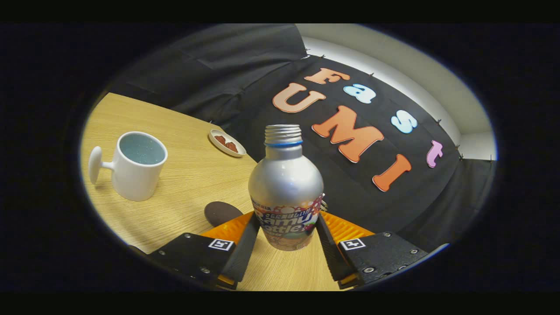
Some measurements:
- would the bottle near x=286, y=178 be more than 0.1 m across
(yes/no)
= no
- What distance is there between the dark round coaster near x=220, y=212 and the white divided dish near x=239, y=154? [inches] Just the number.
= 15.2
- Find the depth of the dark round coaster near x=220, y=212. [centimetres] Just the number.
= 24.3
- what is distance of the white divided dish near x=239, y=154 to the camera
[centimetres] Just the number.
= 59.0
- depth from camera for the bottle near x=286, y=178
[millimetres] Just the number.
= 99
